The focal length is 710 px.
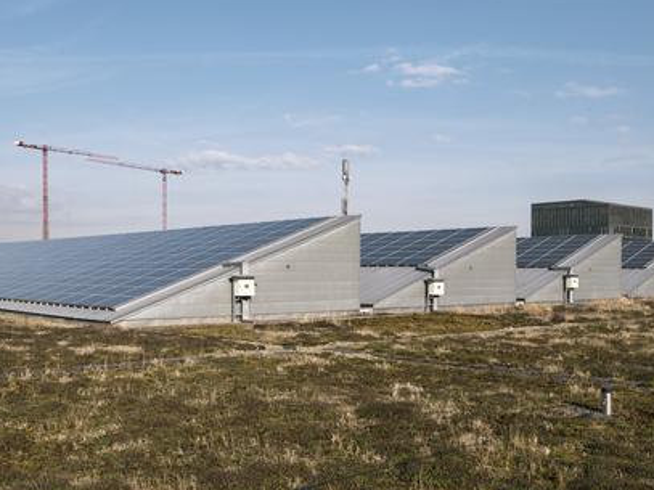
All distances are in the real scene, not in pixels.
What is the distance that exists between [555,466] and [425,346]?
22838mm

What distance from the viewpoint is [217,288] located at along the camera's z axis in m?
50.3

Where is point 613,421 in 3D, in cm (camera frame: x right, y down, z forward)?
(816, 504, 2006)

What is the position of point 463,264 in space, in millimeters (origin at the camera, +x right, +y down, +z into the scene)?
(12667, 1798, 65479)

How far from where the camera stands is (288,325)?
161 ft

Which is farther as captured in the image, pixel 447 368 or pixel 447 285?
pixel 447 285

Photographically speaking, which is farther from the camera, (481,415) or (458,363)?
(458,363)

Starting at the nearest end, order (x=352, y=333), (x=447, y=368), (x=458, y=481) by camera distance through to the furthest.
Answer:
(x=458, y=481)
(x=447, y=368)
(x=352, y=333)

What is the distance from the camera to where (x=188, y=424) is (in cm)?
1966

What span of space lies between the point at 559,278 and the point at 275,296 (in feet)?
121

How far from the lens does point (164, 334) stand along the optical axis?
138 feet

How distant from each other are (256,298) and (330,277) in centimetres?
701

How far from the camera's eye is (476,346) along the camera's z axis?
1525 inches

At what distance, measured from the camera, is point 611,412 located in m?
21.1

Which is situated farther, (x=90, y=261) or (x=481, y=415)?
(x=90, y=261)

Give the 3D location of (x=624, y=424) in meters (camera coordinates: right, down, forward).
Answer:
(8.31, 5.03, 19.65)

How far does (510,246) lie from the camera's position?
69.2 meters

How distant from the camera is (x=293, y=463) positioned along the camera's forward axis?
16023mm

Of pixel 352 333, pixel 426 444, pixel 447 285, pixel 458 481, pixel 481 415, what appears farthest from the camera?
pixel 447 285

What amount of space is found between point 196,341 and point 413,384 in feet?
53.5

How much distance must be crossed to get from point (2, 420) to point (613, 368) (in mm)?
23545

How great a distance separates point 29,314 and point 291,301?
1998 cm

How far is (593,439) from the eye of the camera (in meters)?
18.0
